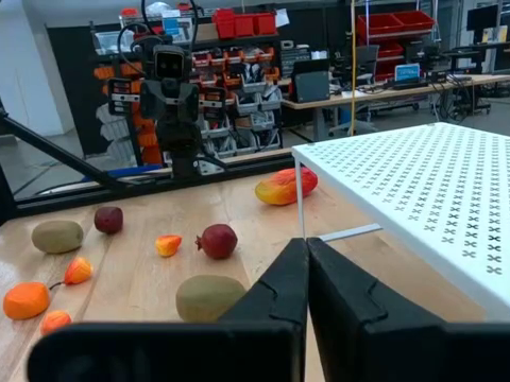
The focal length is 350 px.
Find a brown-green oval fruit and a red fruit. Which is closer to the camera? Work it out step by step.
Brown-green oval fruit: pixel (57, 233), depth ≈ 51.3 cm
Red fruit: pixel (218, 242), depth ≈ 45.1 cm
Compare the depths: 45.1 < 51.3
Closer to the camera: red fruit
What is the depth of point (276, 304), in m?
0.064
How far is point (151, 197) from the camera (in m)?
0.714
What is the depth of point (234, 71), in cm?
226.3
